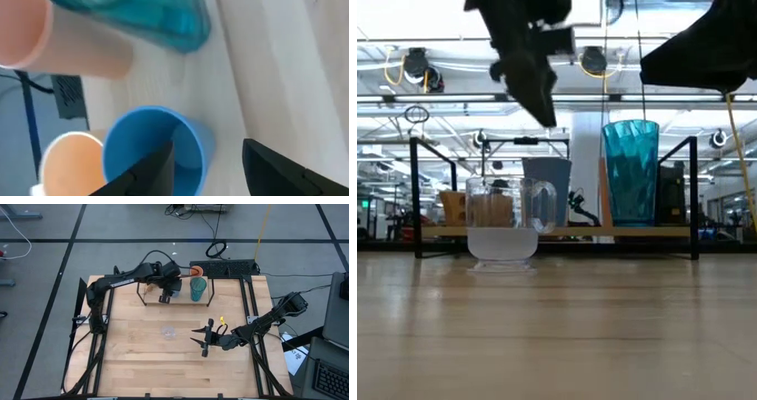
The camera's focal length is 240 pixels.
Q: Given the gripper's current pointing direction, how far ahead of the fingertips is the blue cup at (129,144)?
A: 76 mm.
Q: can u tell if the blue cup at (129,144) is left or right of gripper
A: Left.
